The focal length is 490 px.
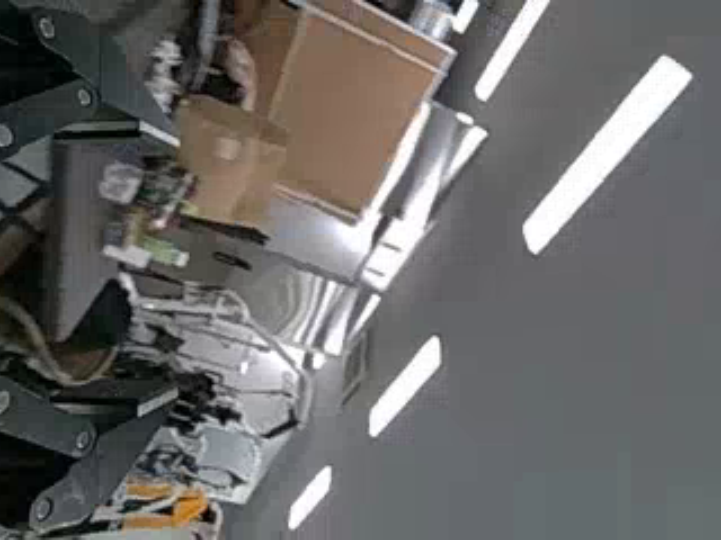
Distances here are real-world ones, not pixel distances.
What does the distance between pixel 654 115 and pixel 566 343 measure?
1.26m

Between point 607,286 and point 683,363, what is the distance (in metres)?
0.61

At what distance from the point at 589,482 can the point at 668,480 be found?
0.38m

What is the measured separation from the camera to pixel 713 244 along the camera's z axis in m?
1.84

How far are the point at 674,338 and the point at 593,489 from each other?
0.71 meters

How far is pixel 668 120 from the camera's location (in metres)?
2.34

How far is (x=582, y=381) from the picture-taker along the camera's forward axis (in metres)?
2.26

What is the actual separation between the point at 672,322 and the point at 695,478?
0.60 metres

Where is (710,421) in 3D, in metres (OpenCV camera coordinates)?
(1.212, 0.527, 1.605)

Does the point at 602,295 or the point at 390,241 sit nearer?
the point at 602,295

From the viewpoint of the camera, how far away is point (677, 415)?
173.7 cm

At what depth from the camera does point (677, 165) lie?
85.79 inches

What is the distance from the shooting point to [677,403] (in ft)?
5.75

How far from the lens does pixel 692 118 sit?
2182 millimetres

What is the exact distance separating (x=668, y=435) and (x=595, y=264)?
3.231 ft

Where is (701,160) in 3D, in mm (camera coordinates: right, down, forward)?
(1506, -483, 2046)

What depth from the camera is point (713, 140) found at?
2.02 m

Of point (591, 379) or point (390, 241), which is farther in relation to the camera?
point (390, 241)

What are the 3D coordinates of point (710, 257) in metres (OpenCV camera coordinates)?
(1.388, -0.049, 1.838)

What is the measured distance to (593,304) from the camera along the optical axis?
238.9 centimetres
